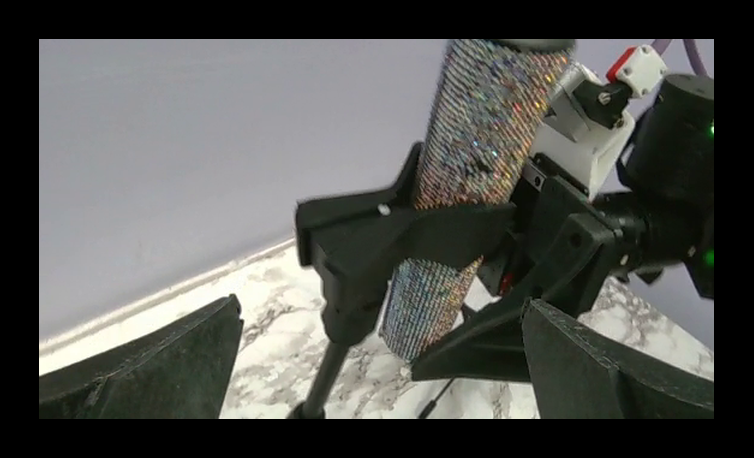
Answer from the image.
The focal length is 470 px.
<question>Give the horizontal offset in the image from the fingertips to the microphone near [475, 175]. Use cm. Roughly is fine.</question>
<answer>Right: 3 centimetres</answer>
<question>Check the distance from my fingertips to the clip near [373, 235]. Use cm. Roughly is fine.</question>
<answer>Roughly 4 centimetres</answer>
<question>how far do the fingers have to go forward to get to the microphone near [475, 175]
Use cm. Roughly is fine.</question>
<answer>Roughly 5 centimetres</answer>
